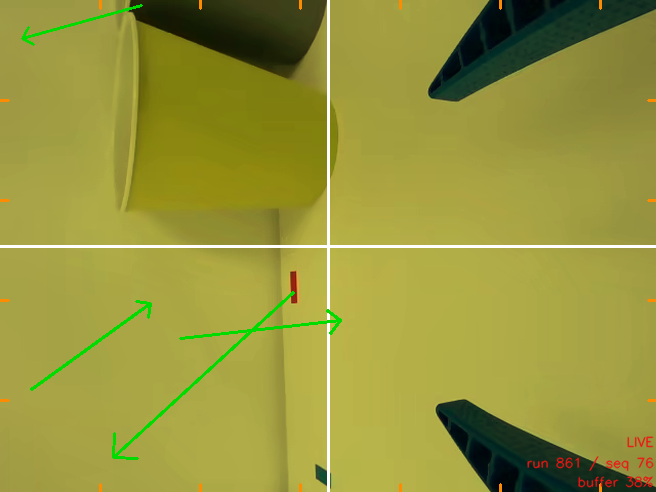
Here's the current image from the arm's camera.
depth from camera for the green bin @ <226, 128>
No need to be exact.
Its depth is about 404 mm.
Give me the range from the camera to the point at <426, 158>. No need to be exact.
Close to 362 mm.
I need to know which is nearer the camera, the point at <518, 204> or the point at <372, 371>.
The point at <518, 204> is closer to the camera.
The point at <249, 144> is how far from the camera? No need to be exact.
Maybe 424 mm.
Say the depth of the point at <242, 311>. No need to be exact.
Somewhere near 588 mm.
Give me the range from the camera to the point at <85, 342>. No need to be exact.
The point at <85, 342> sits about 483 mm away.
